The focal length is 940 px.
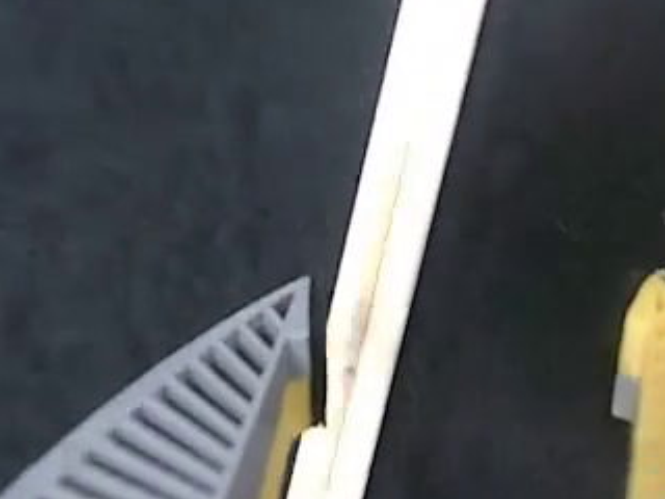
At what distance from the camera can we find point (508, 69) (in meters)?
0.132

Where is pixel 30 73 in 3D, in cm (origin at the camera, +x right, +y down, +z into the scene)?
(-4.4, -2.6, 13.9)

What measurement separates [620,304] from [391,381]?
36 millimetres

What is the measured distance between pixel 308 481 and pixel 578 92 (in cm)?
7.2

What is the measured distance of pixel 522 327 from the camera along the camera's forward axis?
14.0 centimetres

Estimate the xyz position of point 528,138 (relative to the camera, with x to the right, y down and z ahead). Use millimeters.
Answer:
(28, -16, 134)

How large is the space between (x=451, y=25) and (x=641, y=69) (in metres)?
0.028

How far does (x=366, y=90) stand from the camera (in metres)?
0.134

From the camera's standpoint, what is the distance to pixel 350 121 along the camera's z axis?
0.444ft

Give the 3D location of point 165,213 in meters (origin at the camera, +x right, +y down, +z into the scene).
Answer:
(-0.025, -0.005, 0.141)

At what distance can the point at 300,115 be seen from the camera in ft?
0.446

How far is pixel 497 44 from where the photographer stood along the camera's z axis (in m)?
0.131

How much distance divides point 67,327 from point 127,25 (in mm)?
47

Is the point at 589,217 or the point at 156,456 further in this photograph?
the point at 589,217

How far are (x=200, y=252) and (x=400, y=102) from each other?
0.037 meters

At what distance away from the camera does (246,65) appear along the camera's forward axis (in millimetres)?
135

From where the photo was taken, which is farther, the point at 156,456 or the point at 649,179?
the point at 649,179

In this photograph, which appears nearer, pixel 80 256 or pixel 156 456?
pixel 156 456

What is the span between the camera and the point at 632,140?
13.2cm

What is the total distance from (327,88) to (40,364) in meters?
0.061

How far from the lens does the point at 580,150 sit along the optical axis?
13.3cm
